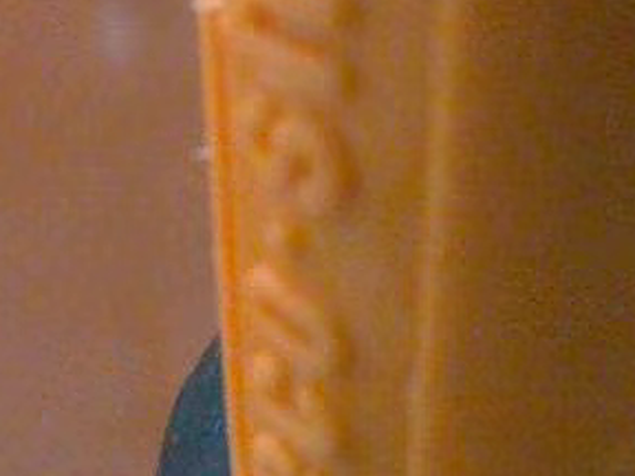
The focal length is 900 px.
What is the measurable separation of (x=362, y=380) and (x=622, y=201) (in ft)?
0.069

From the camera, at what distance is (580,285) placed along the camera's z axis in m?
0.052

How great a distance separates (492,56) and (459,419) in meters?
0.025

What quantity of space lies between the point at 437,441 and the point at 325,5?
2.9 cm

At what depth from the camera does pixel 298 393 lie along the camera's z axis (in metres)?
0.064

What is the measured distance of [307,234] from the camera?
0.058m

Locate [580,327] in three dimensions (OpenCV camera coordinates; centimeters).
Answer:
(1.6, 0.5, 5.4)

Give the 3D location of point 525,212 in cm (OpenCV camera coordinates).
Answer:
(1.2, -0.2, 5.1)

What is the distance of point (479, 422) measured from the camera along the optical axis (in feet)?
0.191

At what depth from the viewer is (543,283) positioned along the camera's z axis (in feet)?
0.173

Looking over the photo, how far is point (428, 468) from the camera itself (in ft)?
0.200

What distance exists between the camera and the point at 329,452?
0.064 metres

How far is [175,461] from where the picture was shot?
0.259 feet

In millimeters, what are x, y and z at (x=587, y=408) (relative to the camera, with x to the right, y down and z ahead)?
(17, 11, 56)

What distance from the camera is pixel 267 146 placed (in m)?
0.057
